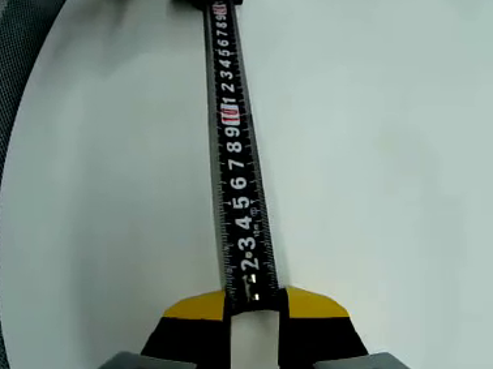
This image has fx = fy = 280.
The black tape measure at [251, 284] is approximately 2.1 centimetres in width.
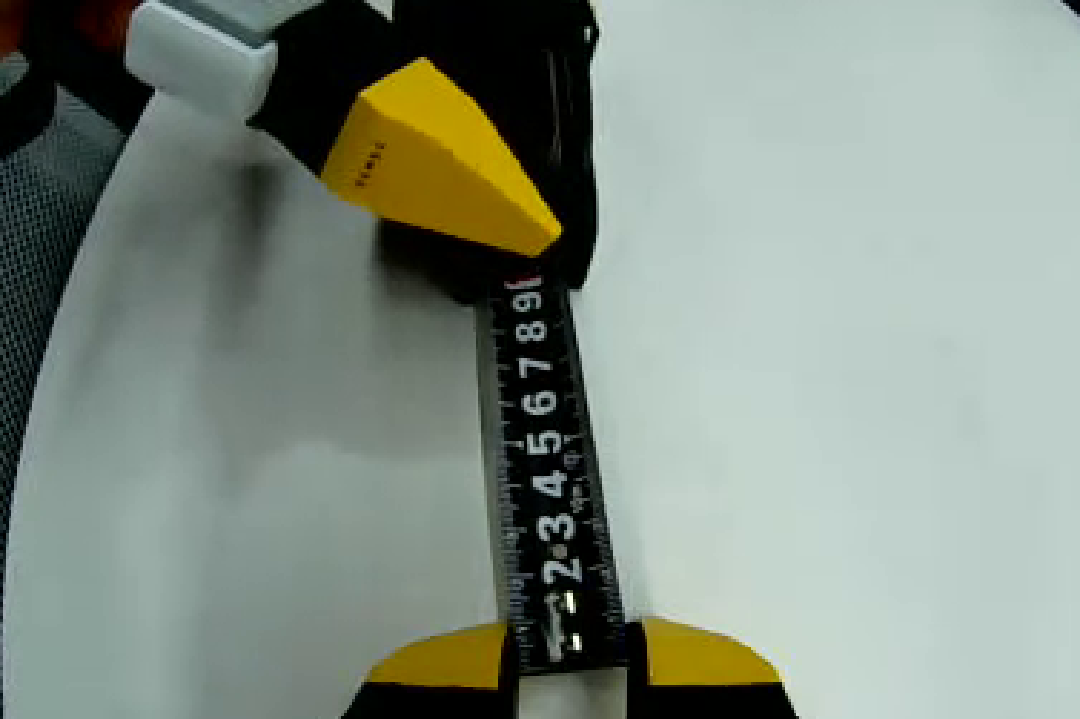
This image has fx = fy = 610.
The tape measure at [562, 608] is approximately 2.1 centimetres in width.
